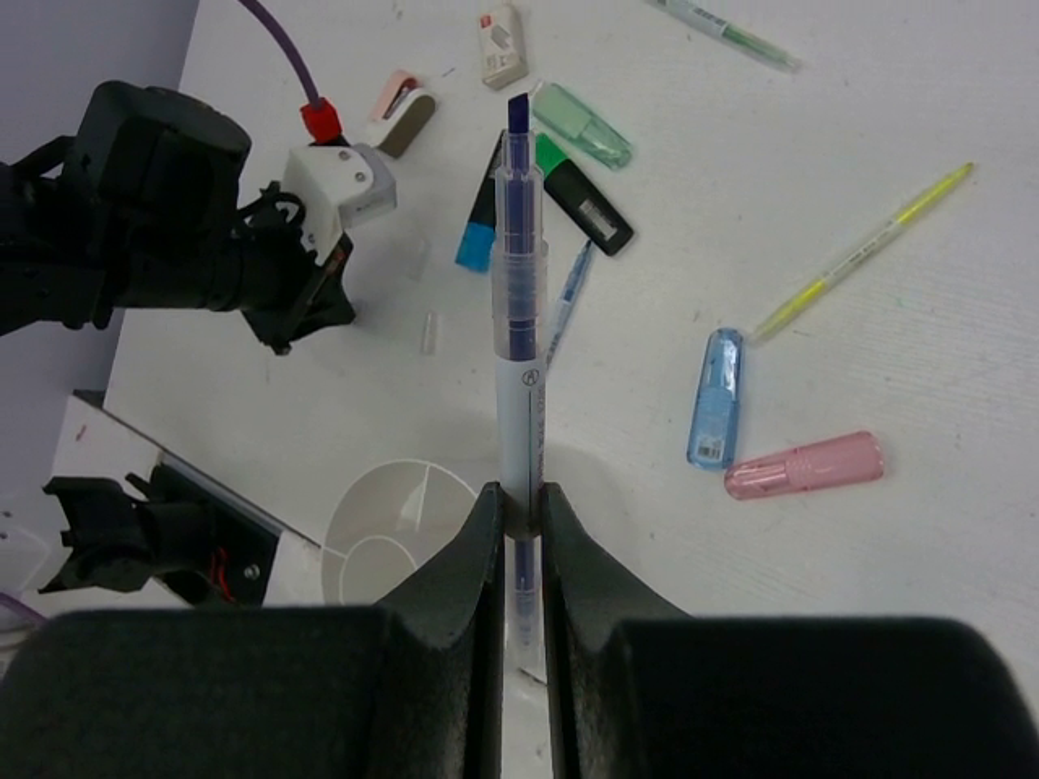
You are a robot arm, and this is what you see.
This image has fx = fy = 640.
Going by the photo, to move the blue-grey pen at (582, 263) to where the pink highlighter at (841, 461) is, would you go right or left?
Right
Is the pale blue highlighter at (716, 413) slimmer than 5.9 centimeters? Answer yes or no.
Yes
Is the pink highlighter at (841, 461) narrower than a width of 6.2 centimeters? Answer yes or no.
Yes
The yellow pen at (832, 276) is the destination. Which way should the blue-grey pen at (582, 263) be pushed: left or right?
Right
